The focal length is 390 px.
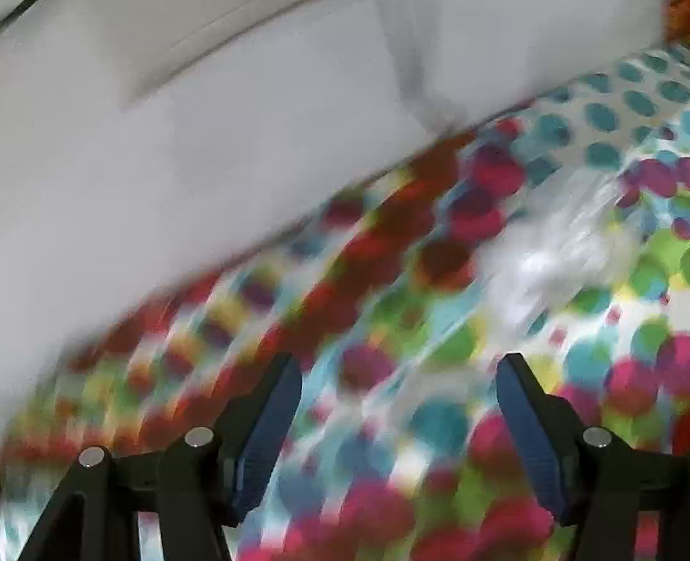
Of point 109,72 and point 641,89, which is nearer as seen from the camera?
point 109,72

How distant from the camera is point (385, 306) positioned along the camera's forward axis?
0.179 metres

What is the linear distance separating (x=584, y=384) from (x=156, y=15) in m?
0.218

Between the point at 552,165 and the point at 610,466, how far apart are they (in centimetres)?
17.2

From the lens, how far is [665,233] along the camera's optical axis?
148mm

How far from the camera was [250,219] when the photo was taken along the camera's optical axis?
0.671 feet

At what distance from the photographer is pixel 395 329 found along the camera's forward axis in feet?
0.570

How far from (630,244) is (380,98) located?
14.7 cm

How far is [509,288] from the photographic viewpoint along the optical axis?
16.5 centimetres

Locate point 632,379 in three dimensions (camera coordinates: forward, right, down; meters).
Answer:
(0.130, 0.120, 0.045)

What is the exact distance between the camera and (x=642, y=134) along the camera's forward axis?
17.4cm

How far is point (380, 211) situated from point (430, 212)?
0.085 ft

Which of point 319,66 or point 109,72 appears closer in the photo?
point 109,72

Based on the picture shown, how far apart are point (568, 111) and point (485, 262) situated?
121mm

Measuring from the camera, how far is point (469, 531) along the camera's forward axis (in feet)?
0.418

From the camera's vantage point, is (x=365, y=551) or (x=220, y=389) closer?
(x=365, y=551)

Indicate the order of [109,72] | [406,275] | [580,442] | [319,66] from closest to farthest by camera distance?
[580,442], [109,72], [319,66], [406,275]

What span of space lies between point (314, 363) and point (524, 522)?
115 millimetres

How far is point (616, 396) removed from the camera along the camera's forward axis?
0.130 metres

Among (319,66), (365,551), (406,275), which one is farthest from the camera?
(406,275)

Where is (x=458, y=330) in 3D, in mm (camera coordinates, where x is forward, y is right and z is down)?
(164, 49, 22)

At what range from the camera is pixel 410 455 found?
14.9cm

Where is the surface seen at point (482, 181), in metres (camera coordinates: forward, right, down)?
(0.190, 0.071, -0.051)
